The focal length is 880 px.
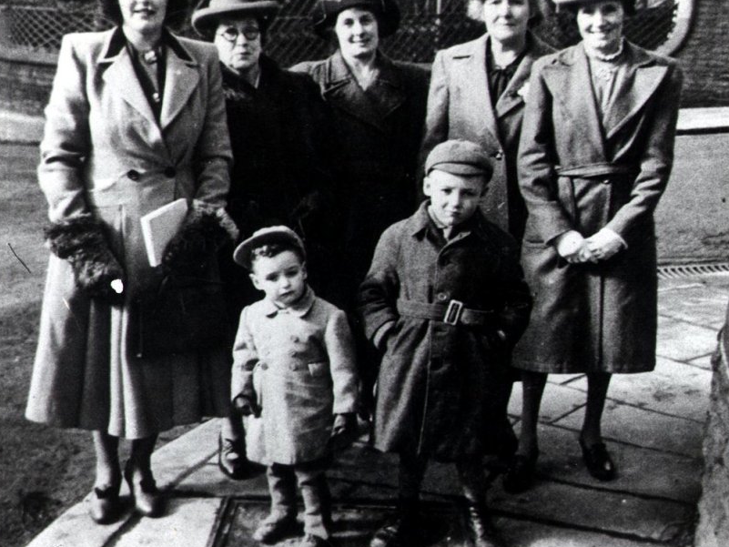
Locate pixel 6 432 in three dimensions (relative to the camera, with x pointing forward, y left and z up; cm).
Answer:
(397, 160, -71)

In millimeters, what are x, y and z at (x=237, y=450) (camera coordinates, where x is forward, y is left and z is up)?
(3745, 538, -750)

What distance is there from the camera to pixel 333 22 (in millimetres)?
3598

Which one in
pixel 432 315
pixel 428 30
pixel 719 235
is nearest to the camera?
pixel 432 315

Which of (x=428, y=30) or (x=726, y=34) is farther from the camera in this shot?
(x=428, y=30)

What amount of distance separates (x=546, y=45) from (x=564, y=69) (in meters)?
0.31

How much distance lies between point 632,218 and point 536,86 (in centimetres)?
62

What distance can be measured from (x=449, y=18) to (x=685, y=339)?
4.80 m

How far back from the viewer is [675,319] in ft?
19.5

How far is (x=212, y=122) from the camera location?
3.28 meters

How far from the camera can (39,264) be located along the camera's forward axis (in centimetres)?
595

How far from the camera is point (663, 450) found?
3985mm

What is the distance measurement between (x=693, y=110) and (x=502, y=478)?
16.5 feet

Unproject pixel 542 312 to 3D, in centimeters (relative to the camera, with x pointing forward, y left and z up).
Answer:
(349, -71, -16)

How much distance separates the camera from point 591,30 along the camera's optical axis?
3.27 meters

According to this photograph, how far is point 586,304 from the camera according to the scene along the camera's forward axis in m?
3.46

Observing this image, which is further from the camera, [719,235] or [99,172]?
[719,235]

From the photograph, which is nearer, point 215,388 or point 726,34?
point 215,388

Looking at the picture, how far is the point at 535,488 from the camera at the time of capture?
11.9ft

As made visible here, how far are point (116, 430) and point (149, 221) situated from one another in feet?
2.59

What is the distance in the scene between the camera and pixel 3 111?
8.63 metres

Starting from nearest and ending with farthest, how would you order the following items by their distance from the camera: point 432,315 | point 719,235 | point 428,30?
point 432,315 < point 719,235 < point 428,30

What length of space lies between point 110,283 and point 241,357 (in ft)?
1.72
